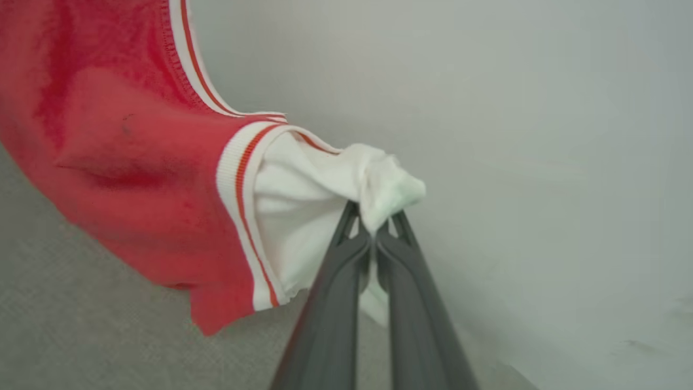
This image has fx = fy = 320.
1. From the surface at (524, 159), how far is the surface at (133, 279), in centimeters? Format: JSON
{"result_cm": 37.4}
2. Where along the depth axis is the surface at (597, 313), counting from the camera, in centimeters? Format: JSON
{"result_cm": 40.8}
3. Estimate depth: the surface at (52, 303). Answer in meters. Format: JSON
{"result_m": 0.216}
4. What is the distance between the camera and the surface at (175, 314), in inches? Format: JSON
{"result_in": 9.6}
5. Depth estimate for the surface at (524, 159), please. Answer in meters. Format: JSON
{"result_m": 0.330}
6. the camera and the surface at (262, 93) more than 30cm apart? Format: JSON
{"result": true}
